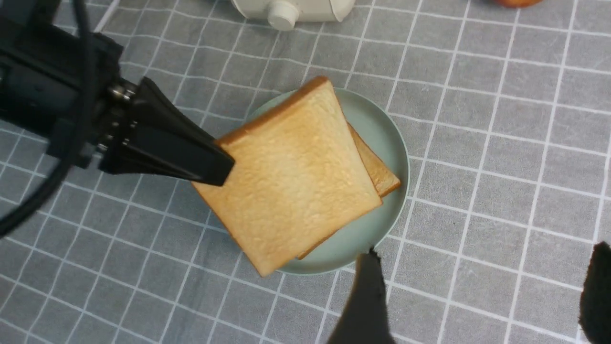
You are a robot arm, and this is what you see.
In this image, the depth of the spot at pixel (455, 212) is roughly 0.38 m.
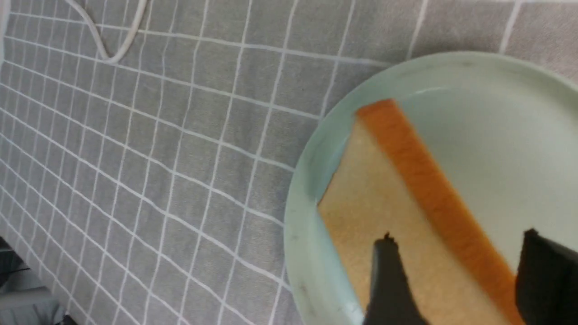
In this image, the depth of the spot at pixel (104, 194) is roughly 0.46 m.
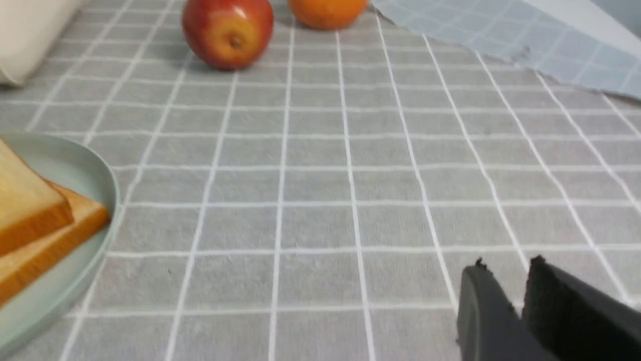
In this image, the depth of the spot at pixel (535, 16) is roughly 0.53 m.
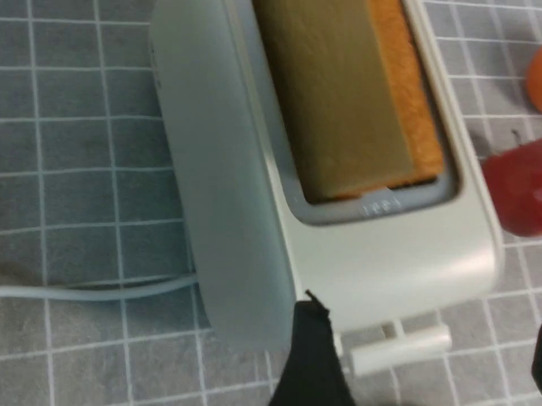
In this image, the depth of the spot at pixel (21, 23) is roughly 0.35 m.
